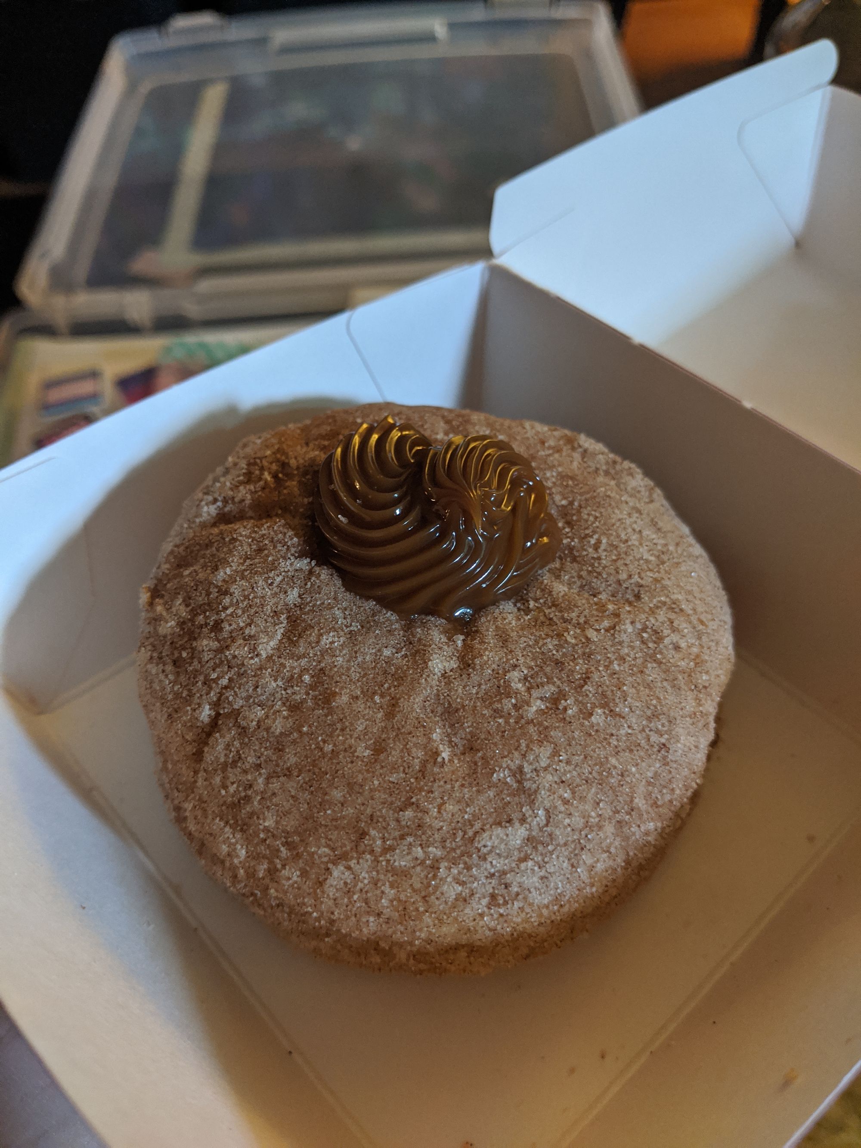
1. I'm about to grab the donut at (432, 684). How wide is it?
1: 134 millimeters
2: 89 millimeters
2
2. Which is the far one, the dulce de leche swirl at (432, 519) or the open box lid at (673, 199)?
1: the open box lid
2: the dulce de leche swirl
1
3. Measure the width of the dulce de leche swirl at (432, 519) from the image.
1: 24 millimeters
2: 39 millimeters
2
